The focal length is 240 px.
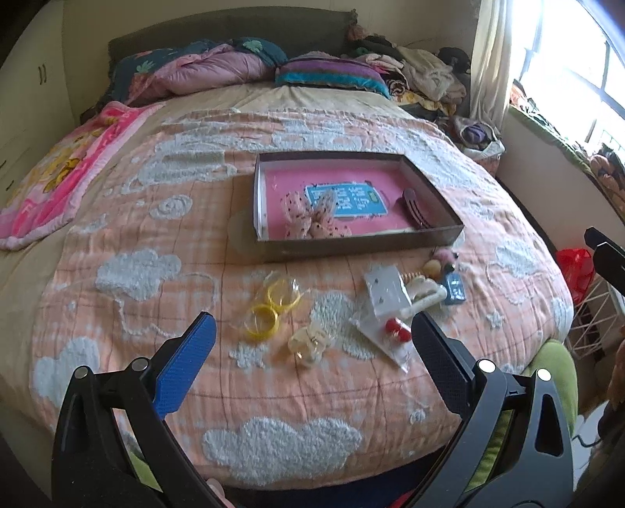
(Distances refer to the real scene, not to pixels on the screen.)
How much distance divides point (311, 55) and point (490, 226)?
134.5cm

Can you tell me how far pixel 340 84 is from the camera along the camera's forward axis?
1.02 m

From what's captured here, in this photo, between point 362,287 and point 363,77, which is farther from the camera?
point 363,77

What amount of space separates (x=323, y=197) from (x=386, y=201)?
12.1cm

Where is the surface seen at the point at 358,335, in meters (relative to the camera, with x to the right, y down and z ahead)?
(0.050, 0.093, 0.243)

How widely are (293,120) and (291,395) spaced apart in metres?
0.66

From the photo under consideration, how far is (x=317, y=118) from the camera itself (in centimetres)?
66.5

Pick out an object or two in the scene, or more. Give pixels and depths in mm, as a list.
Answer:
- blue card (455, 291): 265 mm
- pink ornament (445, 258): 284 mm
- dotted pink bow (313, 219): 322 mm
- pink floor (270, 188): 398 mm
- dark comb clip (416, 211): 366 mm

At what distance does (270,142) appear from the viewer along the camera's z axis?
0.52 m

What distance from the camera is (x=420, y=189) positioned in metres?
0.42

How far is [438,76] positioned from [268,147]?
1648 millimetres

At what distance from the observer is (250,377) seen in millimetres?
204

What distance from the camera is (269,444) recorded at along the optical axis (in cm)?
16.7

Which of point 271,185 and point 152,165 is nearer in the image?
point 271,185

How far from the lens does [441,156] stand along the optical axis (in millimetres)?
577

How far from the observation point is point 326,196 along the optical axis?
0.34m

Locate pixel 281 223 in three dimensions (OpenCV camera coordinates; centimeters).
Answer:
(-4.2, -3.6, 33.8)

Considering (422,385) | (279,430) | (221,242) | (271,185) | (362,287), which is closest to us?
(279,430)
